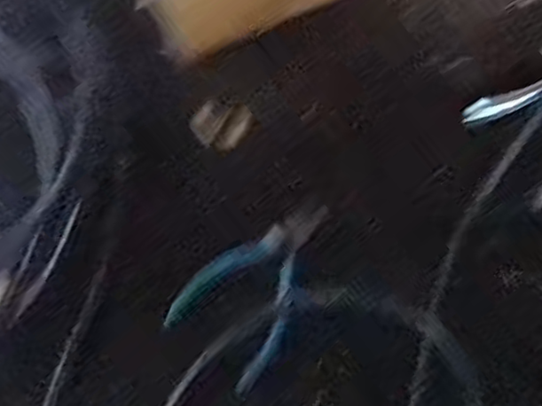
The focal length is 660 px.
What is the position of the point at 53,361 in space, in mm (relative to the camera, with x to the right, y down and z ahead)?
(-130, 94, 436)

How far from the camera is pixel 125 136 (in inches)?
18.87

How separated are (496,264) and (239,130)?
0.659 feet

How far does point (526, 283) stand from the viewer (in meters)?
0.438

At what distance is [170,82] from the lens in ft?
1.634

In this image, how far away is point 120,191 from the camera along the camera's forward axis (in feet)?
1.536

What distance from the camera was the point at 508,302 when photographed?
43.9cm

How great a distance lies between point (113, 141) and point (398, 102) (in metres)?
0.219

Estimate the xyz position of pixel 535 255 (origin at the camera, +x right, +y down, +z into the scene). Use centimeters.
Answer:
(18.0, 3.6, 44.0)

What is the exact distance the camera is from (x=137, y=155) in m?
0.479

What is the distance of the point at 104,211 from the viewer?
46.3 cm

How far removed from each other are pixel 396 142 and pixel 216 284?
0.593 feet

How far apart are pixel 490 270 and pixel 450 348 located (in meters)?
0.059

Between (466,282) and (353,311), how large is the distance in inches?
3.12

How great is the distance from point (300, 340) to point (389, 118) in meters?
0.189

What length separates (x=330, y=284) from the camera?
1.466 feet

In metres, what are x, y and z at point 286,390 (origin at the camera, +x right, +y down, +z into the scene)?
(0.011, 0.118, 0.439)

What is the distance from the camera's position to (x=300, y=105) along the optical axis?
1.696 ft
